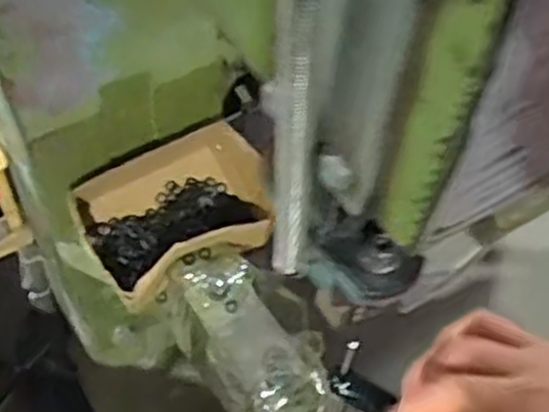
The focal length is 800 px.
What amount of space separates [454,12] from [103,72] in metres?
0.412

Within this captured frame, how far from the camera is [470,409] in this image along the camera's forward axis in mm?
338

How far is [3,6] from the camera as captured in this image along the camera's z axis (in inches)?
18.21

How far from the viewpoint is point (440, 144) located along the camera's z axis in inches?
7.15

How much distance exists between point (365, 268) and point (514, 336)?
0.511 ft

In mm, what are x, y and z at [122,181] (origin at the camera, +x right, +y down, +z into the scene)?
(-117, -19, 621)

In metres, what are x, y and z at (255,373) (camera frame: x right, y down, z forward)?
(-0.013, 0.117, 0.553)

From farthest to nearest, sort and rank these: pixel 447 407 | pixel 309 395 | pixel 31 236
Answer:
pixel 31 236 > pixel 309 395 > pixel 447 407

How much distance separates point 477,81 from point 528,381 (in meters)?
0.221

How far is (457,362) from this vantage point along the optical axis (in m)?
0.359

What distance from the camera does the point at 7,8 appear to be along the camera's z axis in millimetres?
464

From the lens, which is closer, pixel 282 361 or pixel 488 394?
pixel 488 394

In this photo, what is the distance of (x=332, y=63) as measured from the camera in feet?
0.630

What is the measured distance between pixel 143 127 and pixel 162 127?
0.046 feet

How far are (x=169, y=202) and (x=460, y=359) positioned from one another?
0.334 meters

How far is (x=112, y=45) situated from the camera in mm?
524

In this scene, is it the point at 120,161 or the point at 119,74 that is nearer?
the point at 119,74

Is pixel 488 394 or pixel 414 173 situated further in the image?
pixel 488 394

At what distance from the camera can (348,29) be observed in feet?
0.597

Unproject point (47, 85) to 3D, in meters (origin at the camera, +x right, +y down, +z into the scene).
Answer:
(-0.144, -0.076, 0.514)

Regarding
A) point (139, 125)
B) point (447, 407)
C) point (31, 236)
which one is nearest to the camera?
point (447, 407)

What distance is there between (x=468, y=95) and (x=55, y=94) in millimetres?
405

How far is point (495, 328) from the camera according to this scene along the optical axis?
1.237 feet
